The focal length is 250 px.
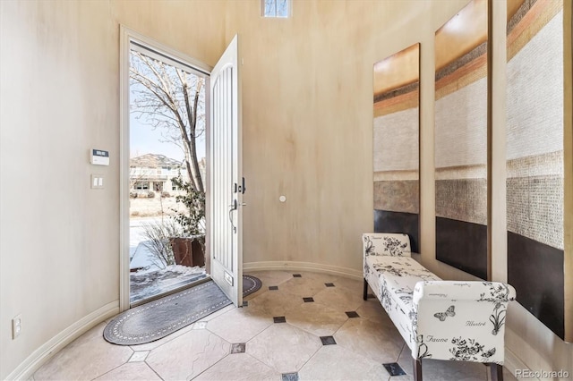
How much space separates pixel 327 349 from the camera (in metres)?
1.87

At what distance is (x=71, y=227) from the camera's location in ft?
6.50

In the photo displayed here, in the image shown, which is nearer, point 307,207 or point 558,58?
point 558,58

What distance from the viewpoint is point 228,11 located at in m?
3.41

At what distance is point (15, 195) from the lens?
1563mm

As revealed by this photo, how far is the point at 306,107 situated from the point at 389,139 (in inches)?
47.9

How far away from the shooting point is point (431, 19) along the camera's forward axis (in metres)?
2.43

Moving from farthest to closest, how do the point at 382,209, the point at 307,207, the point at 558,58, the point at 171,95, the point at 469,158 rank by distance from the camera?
the point at 171,95 > the point at 307,207 > the point at 382,209 > the point at 469,158 > the point at 558,58

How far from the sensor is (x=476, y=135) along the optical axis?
192 cm

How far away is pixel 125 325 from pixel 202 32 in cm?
323

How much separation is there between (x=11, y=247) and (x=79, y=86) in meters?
1.28

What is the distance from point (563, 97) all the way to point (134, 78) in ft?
16.2

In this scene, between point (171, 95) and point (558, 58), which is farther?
point (171, 95)

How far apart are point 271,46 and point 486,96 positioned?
268 cm

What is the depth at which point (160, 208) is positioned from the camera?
14.7ft

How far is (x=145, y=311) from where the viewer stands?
2398 millimetres

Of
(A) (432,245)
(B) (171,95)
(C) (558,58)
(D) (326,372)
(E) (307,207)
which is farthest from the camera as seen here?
(B) (171,95)

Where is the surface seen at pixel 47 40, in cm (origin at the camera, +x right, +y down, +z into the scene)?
(-169, -106, 179)

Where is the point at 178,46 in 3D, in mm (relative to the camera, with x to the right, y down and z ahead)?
(-1203, -1613, 2838)

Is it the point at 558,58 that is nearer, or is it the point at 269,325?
the point at 558,58

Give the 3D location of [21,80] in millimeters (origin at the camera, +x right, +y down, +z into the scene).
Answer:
(-1680, -702, 1615)

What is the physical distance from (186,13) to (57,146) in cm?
207

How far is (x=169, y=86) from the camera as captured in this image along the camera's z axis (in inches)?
169
